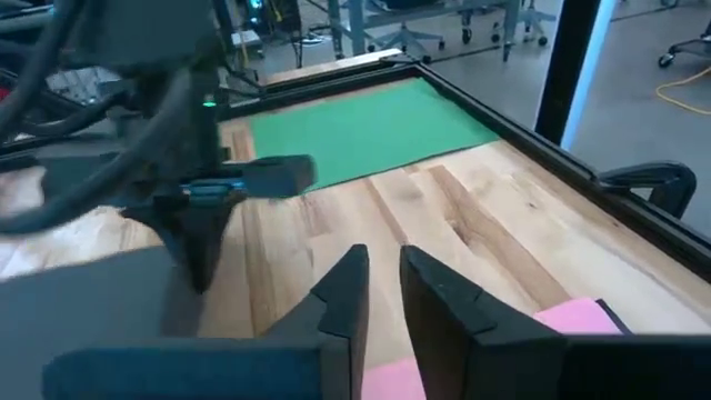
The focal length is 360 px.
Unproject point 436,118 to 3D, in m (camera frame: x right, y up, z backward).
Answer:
(0.125, 0.122, -0.527)

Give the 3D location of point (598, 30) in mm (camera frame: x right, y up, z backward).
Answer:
(808, 559, -1167)

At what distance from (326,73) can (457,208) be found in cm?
42.8

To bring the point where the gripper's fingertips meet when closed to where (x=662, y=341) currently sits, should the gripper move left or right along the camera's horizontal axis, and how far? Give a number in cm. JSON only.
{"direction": "right", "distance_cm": 2.1}

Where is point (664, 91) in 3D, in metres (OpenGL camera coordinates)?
(1.869, 0.657, -2.128)

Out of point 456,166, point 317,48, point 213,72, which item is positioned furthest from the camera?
point 317,48

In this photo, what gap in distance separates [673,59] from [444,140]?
300.0cm

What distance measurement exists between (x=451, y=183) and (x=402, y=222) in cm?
8.3

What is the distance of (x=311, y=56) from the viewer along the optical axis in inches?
127.12

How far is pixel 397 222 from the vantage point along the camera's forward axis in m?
0.363

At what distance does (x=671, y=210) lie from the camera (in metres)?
0.329

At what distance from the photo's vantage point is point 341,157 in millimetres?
473

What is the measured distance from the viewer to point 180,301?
0.314 meters

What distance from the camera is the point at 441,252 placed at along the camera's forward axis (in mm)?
326

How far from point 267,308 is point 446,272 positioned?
0.242 m

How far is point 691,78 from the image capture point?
2223 mm

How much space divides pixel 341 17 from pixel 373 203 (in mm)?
2782

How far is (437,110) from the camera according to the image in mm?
546

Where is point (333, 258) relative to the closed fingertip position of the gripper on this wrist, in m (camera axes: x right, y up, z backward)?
(-0.025, -0.033, -0.225)

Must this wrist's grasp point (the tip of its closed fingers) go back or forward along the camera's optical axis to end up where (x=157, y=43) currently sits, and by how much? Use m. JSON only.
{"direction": "forward", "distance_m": 0.056}

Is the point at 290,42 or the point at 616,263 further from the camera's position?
the point at 290,42

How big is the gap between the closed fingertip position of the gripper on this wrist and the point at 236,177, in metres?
0.164

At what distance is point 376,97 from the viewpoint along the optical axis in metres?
0.610

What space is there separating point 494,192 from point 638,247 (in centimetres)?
12.9

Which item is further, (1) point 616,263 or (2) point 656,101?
(2) point 656,101

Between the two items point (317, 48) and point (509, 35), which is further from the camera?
point (317, 48)

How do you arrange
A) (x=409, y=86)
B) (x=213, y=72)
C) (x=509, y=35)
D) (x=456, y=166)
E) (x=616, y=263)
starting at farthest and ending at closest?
(x=509, y=35) > (x=409, y=86) > (x=456, y=166) > (x=616, y=263) > (x=213, y=72)
